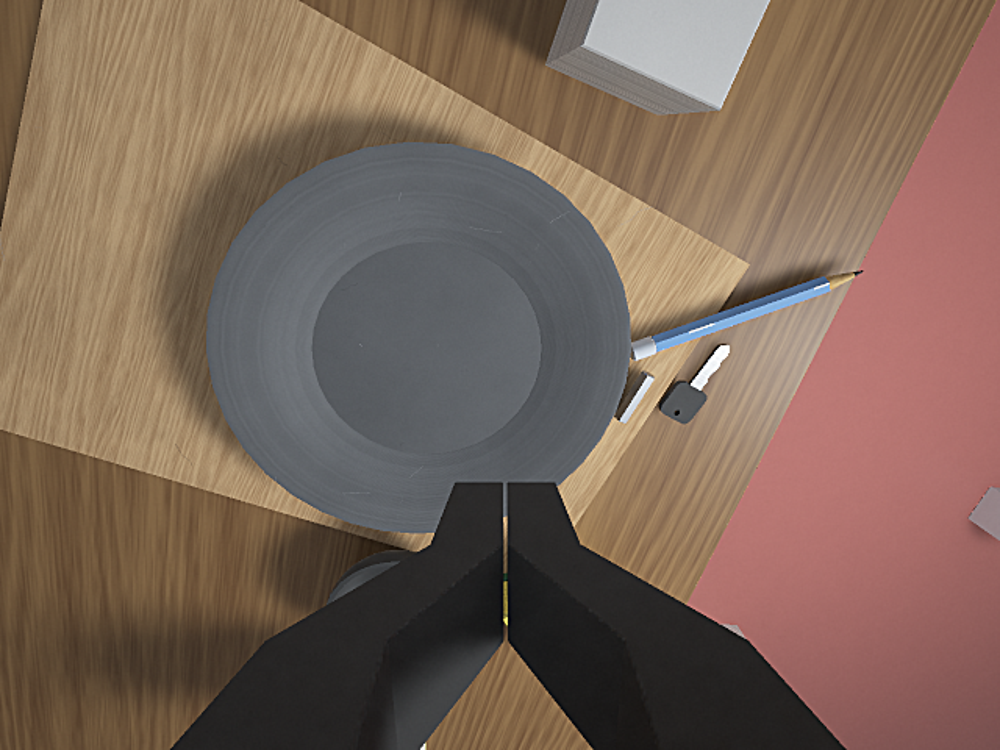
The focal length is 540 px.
Which is more near to the fingers, the plate at (416, 333) or the key? plate
Would the gripper have to move left or right to meet the surface at (428, 516)? left
Side offset from my fingertips to the pencil, in millimetres? right 132
Which direction, left or right, aligns the end effector with the driver bit? right
Should you shift left or right to be lined up with the surface at (586, 408)? right
How much reach is still needed along the approach axis to get level with the driver bit, in millimetres? 216
You're trying to reach the surface at (714, 528). Move left or right? right
Would the gripper still be short of the pencil after advancing 100 millimetres in the direction it points? Yes.
